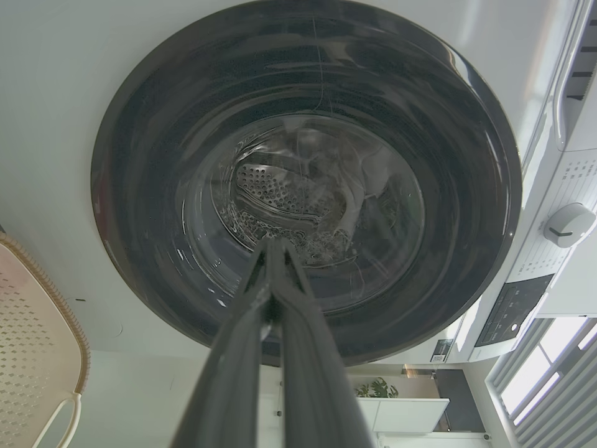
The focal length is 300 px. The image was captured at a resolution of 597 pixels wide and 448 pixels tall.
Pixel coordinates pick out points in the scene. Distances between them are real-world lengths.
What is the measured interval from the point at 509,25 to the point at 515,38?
0.042ft

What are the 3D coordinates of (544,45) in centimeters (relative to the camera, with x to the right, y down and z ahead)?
(22.0, -16.0, 28.7)

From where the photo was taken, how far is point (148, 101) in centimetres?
28.9

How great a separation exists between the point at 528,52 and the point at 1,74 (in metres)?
0.526

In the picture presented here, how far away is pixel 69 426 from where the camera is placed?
37.4 centimetres

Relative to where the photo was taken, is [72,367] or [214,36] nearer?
[214,36]

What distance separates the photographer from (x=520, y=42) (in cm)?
28.8

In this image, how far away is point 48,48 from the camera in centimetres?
28.2

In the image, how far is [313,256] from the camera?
46.0 cm

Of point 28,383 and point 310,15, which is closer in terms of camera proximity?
point 310,15

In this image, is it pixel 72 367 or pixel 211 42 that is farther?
pixel 72 367

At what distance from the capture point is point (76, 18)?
27.3 cm

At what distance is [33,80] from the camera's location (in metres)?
0.295

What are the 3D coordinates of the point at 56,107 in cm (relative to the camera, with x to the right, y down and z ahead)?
(-26.5, -13.0, 30.9)

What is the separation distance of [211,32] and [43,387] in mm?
534

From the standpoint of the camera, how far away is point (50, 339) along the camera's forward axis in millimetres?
392

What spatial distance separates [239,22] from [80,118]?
8.06 inches
